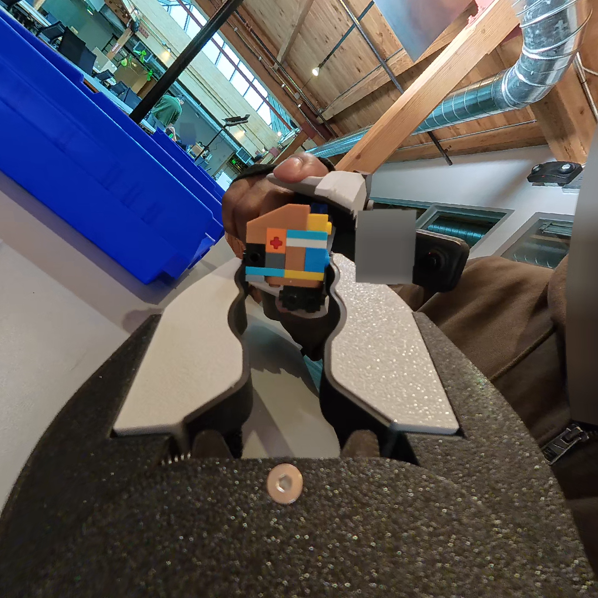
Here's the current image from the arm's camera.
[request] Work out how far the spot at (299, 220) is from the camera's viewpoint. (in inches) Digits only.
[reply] 4.6
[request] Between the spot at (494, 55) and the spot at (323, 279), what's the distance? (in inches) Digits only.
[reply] 134.3
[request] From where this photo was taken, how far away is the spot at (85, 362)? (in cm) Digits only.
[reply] 17.3
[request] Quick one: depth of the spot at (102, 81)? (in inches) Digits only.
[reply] 176.0
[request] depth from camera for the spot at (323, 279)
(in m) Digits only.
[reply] 0.120
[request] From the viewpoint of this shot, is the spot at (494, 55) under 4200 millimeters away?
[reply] Yes.
